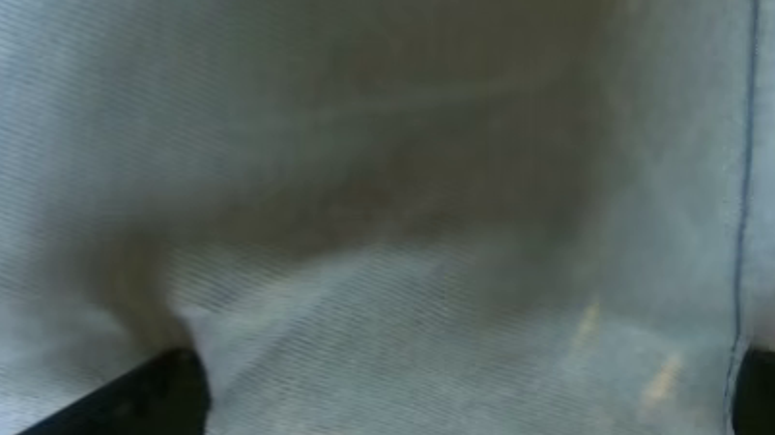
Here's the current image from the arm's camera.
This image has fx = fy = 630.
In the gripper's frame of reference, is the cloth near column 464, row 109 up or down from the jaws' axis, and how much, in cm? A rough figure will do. Up 4 cm.
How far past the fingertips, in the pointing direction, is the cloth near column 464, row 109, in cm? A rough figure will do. About 1 cm.
